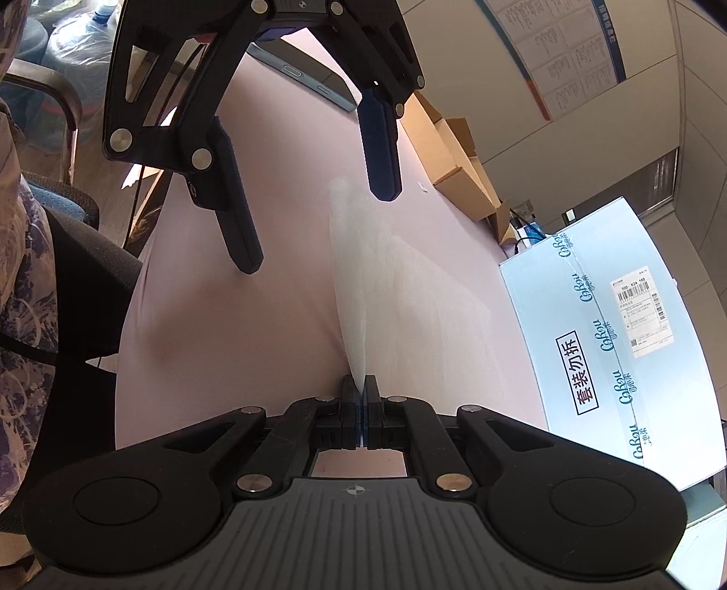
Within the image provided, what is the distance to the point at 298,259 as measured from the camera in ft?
0.578

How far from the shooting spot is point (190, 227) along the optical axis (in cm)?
13.5

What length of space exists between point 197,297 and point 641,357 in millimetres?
536

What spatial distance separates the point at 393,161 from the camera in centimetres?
15.7

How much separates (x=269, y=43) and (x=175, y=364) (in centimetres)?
31.3

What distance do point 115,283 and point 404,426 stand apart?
35.9cm

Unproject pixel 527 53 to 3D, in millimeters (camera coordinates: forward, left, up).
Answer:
(1291, -959, 1372)

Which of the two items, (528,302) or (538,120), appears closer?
(528,302)

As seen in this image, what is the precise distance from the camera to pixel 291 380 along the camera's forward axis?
139 millimetres

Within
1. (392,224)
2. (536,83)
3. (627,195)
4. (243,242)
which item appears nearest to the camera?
(243,242)

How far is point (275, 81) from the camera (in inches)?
9.80

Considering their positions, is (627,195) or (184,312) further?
(627,195)

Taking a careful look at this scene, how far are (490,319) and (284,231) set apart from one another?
291 mm

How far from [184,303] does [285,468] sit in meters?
0.085

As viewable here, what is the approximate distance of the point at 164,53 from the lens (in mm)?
70

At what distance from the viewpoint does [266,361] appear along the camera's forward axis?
0.135 metres

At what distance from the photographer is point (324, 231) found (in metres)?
0.203

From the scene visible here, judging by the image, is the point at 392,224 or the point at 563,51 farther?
the point at 563,51

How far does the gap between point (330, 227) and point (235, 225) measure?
93mm

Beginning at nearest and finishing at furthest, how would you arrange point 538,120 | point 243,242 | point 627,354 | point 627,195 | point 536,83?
point 243,242 < point 627,354 < point 536,83 < point 538,120 < point 627,195

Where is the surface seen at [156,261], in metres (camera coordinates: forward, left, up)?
(0.122, 0.080, 0.017)

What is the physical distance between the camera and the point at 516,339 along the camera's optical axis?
0.453 meters

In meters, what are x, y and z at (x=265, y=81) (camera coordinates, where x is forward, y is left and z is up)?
(0.235, 0.074, 0.188)
